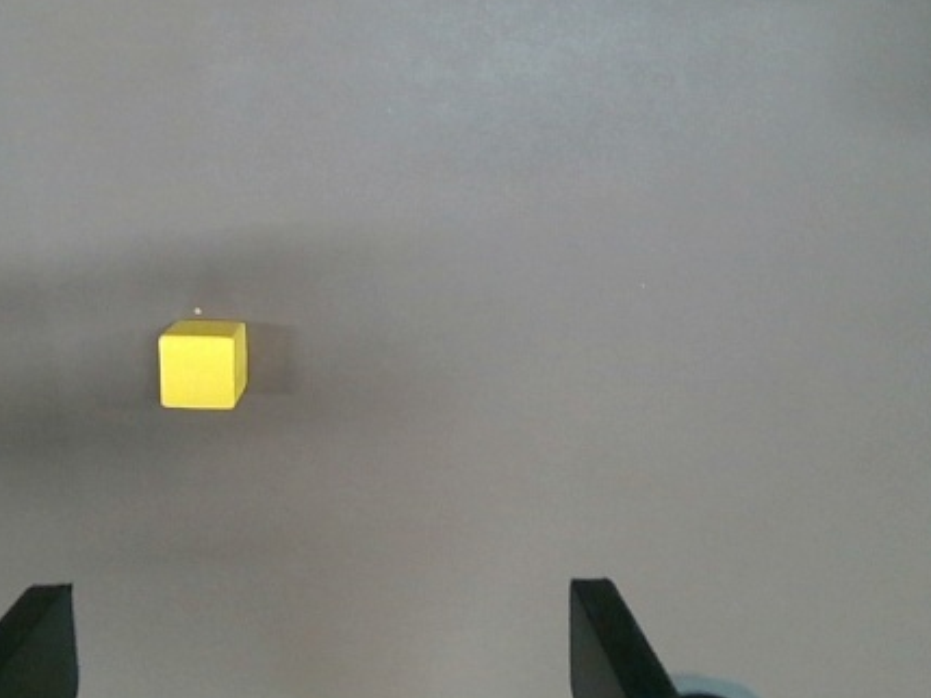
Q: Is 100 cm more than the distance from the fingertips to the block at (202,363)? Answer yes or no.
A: Yes
